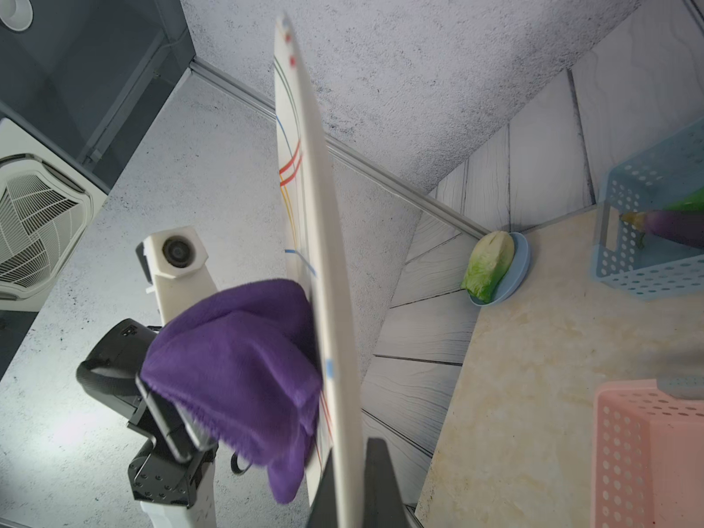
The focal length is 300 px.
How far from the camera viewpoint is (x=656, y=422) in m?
0.35

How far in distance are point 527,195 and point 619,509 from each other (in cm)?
55.6

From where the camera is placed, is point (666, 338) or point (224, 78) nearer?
point (666, 338)

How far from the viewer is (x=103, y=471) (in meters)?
0.56

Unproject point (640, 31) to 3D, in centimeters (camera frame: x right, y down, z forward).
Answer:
(35.9, -27.0, 39.2)

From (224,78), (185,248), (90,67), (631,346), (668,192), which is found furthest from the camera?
(90,67)

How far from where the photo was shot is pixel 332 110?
70.1 cm

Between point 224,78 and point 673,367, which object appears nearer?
point 673,367

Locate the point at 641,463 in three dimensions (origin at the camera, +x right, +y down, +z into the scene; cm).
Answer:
(34.0, 21.7, 34.3)

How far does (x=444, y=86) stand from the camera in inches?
21.79

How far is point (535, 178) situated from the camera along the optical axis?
646 mm

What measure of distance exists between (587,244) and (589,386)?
254 millimetres

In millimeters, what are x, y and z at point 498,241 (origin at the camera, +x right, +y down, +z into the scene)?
(358, -49, 736)

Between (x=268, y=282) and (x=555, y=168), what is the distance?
663 millimetres

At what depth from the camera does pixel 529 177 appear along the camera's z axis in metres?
0.65

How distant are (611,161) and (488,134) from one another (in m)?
0.21

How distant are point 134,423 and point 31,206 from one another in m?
1.83

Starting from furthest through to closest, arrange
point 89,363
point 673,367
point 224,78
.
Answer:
point 224,78, point 673,367, point 89,363

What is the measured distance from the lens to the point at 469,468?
58.7cm

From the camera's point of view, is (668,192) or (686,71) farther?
(668,192)

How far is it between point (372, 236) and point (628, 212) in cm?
49.2

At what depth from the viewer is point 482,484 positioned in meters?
0.54

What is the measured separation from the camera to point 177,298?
213 millimetres
